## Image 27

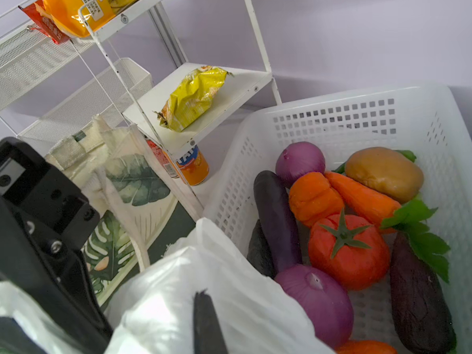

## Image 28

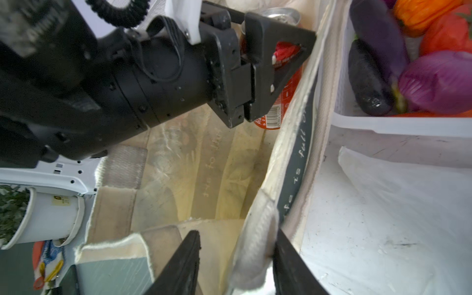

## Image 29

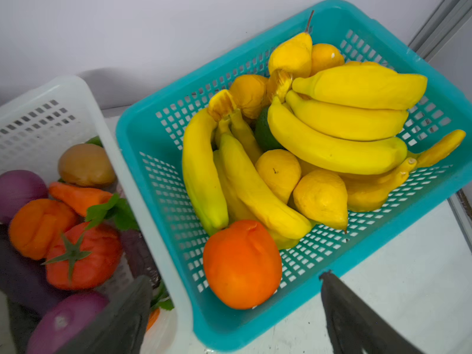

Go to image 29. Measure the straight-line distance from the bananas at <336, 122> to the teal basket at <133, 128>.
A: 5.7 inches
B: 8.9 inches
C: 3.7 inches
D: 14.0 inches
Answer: B: 8.9 inches
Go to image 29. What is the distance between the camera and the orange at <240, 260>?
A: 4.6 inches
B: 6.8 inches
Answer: B: 6.8 inches
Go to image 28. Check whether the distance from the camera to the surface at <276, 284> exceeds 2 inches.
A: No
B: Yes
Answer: B: Yes
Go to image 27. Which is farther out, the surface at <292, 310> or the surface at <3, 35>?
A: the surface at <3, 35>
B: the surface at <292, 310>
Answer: A: the surface at <3, 35>
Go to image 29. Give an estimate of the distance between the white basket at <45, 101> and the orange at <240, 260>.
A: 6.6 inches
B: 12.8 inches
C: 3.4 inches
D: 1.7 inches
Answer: B: 12.8 inches
